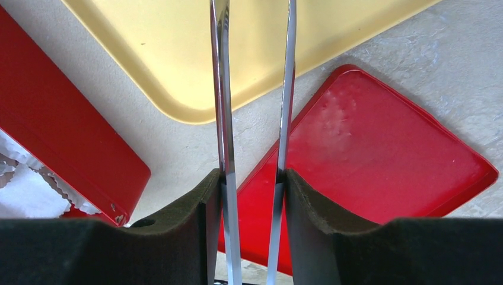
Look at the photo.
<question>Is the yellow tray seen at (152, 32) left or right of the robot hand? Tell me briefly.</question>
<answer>Left!</answer>
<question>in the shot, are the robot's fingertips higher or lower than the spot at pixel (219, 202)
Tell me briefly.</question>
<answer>In the shot, the robot's fingertips appear higher than the spot at pixel (219, 202).</answer>
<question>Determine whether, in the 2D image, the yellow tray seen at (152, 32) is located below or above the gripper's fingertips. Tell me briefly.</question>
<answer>The yellow tray seen at (152, 32) appears above the gripper's fingertips in the 2D image.</answer>
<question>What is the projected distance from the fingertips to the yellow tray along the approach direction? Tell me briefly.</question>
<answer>8.6 cm.</answer>
